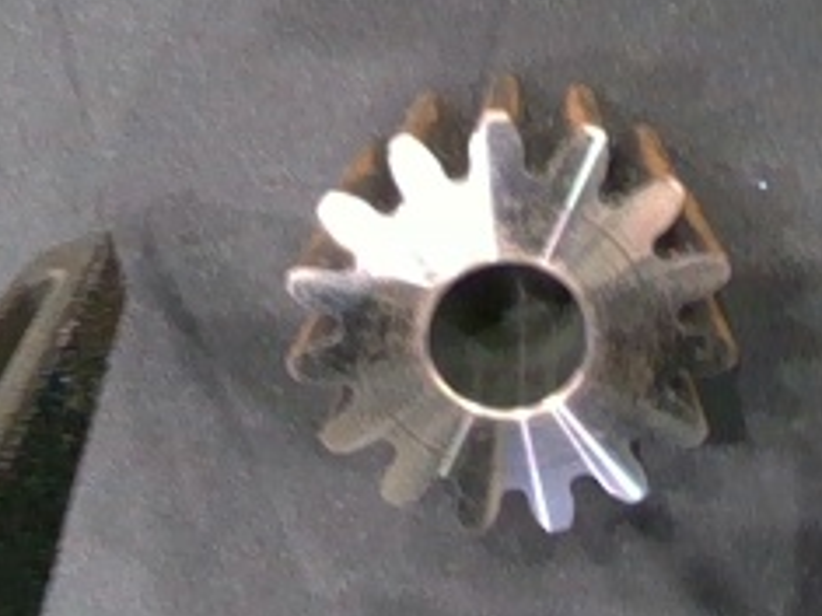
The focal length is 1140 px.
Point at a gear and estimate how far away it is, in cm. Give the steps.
Location: (519, 351)
Opposite edges: (388, 442), (667, 163)
Size in the image = √((667 - 388)² + (442 - 163)²) = 395 px
Real size ≈ 4.0 cm
Depth = focal length × real size / size in the image = 1140 × 4.0 / 395 = 11.5 cm
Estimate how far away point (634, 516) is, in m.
0.14
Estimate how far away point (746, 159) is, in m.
0.12
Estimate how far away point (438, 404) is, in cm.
11.6
